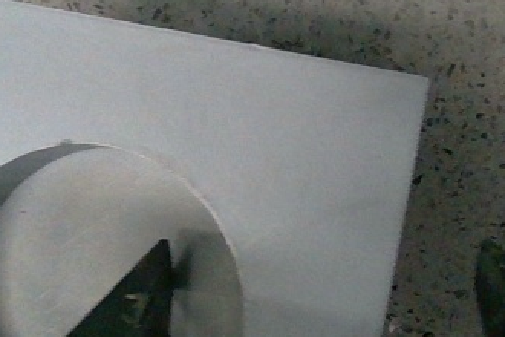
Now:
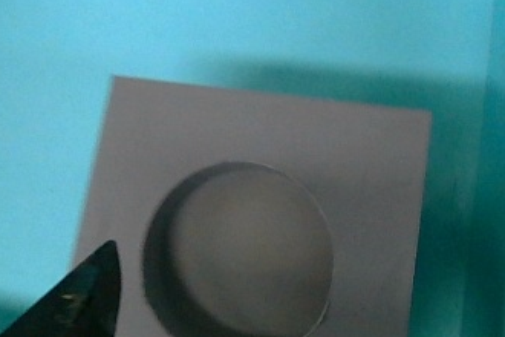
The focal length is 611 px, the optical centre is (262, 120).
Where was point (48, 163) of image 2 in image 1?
out of view
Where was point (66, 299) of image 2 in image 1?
on the gripper
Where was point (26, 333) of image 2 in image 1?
on the gripper
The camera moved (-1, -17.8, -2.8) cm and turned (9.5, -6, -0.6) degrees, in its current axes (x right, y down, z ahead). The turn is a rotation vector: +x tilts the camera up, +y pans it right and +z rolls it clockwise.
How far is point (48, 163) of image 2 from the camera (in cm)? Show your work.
Same point in image 1: out of view, so can't triangulate
Estimated depth ≈ 26.0 cm
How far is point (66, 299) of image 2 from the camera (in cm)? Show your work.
Same point in image 1: it moves with the camera, so can't triangulate
Estimated depth ≈ 8.2 cm
